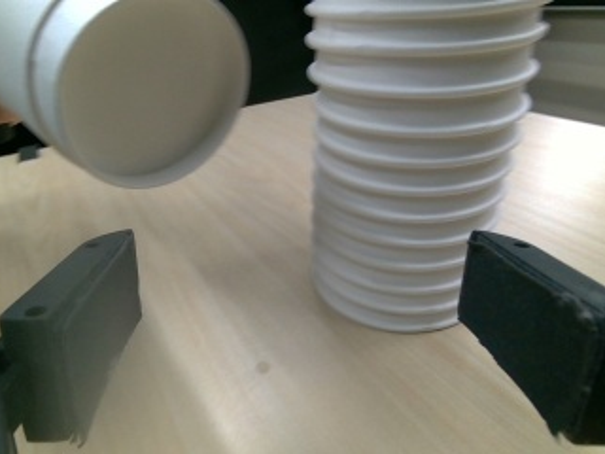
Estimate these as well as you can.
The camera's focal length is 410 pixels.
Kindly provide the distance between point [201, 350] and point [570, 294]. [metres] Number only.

0.148

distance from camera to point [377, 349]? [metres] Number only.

0.186

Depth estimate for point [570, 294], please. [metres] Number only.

0.075

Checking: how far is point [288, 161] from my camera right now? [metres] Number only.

0.381

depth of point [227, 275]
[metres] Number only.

0.233

